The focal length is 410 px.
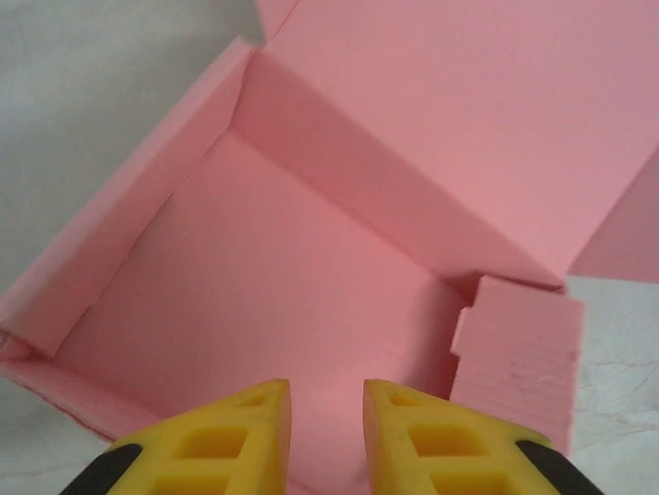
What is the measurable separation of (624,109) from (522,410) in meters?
0.117

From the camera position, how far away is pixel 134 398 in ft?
0.438

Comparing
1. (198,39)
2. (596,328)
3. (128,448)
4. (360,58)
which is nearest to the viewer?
(128,448)

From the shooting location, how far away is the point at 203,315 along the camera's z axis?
145 millimetres

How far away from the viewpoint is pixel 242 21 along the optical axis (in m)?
0.166

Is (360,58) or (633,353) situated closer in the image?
(360,58)

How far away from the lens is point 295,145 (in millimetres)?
153

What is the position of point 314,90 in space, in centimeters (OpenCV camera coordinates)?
(-0.3, -5.1, 13.1)

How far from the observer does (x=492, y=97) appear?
0.470 ft

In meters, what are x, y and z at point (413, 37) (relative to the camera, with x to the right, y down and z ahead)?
(0.031, -0.073, 0.138)

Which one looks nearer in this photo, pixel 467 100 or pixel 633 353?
pixel 467 100

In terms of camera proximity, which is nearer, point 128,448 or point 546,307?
point 128,448

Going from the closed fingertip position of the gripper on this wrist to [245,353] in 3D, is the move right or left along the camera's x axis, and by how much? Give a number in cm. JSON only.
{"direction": "left", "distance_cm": 2.9}

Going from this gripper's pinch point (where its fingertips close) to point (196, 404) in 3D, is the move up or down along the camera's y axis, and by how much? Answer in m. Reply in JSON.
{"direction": "down", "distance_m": 0.019}

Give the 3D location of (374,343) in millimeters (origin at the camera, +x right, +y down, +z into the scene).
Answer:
(21, 39, 167)

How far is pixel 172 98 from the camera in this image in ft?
0.500

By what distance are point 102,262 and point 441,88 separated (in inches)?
4.94

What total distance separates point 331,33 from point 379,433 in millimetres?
121

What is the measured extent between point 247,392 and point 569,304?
0.427ft

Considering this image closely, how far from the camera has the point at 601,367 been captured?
0.690 ft

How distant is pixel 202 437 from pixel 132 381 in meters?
0.078

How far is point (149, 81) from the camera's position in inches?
5.93

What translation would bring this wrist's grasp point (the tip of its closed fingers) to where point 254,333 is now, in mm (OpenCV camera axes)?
(-26, -4, 58)

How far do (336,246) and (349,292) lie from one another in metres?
0.019

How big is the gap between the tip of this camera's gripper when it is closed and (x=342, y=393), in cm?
7.0

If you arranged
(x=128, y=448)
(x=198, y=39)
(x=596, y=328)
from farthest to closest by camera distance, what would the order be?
(x=596, y=328) > (x=198, y=39) > (x=128, y=448)

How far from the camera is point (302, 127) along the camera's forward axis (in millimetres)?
144
